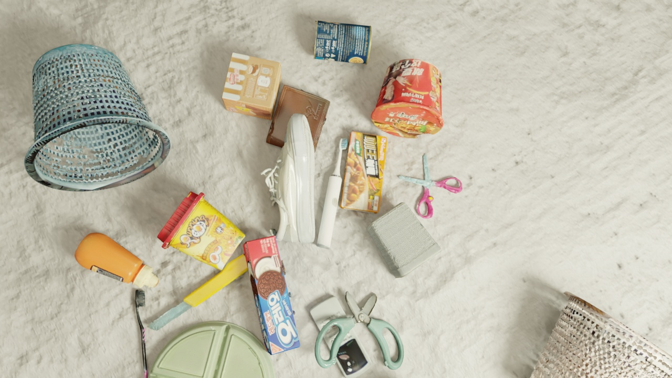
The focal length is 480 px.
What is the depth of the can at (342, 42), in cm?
96.2
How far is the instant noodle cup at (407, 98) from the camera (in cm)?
92.9
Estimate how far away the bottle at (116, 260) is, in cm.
87.2
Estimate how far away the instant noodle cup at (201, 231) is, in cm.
87.1
